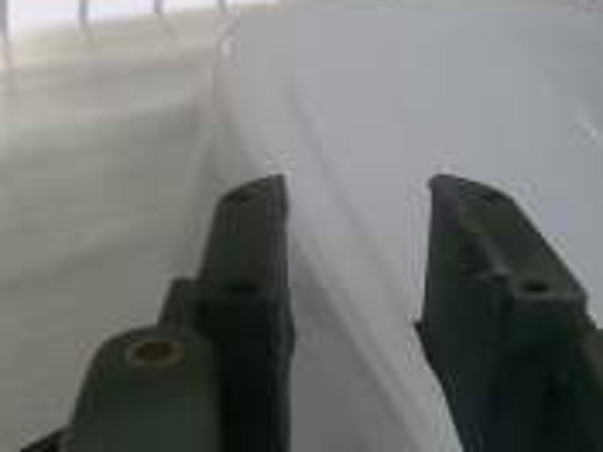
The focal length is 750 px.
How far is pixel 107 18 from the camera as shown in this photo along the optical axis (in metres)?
0.251

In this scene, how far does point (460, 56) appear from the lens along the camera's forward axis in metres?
0.163

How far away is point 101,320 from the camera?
0.564ft

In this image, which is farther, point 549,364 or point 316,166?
point 316,166

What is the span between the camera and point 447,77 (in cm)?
15.9

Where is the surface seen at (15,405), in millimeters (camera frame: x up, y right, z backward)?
(-37, -59, -153)

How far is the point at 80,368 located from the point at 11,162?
64 millimetres

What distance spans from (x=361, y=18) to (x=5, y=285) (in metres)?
0.100

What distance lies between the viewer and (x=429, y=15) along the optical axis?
16.4cm

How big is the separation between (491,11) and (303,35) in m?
0.050

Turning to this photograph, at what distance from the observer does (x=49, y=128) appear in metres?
0.208

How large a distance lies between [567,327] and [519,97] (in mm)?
99

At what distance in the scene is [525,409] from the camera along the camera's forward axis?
0.260ft

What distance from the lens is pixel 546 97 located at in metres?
0.167

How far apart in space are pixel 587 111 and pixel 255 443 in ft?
0.414

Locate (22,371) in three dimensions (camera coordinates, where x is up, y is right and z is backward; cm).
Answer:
(-3.1, -6.0, -15.8)

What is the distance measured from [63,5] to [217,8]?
0.176ft

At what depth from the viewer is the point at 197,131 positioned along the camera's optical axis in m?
0.224

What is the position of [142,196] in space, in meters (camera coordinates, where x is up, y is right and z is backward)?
(0.008, -0.043, -0.201)
